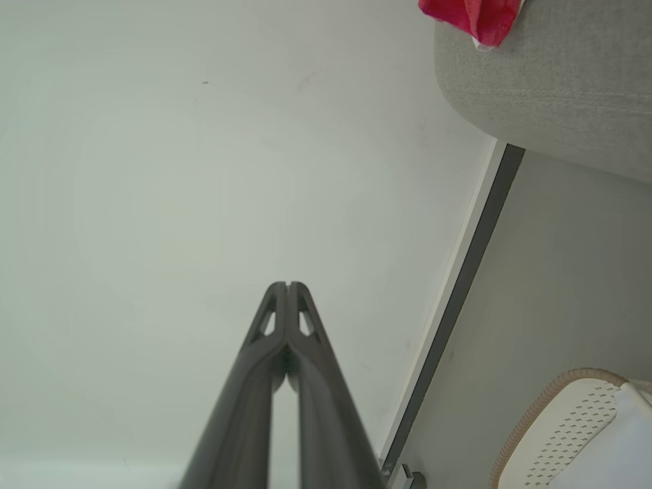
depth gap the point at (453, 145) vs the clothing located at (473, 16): 43.1 centimetres.
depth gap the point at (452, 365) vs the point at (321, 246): 14.4 centimetres.
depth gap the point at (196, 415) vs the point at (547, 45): 62.4 centimetres.
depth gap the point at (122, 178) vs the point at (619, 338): 8.9 centimetres.
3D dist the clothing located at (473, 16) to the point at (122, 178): 57.0 centimetres.
